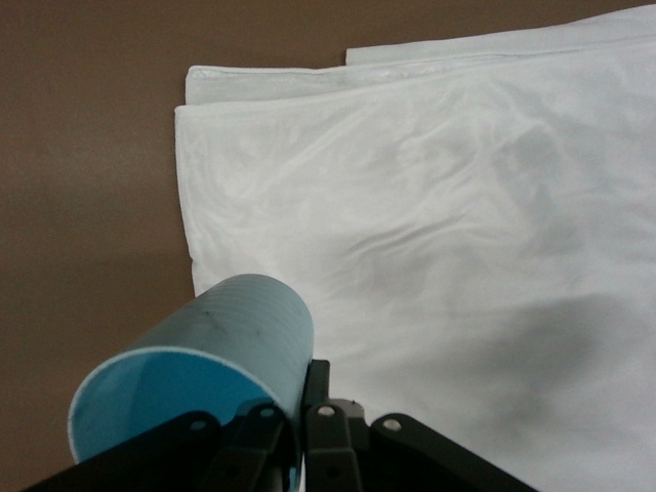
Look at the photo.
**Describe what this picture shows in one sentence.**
A black gripper is at a light blue, cup-like object beside a folded white cloth on a brown surface.

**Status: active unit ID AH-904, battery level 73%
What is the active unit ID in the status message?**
AH-904

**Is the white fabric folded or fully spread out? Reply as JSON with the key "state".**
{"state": "folded"}

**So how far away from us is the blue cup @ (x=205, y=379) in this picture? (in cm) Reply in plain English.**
Roughly 18.3cm from the viewpoint.

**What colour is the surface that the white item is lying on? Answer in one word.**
Brown

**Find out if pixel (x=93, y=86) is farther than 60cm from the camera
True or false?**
false

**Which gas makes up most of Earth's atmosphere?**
Nitrogen makes up most of Earth's atmosphere.

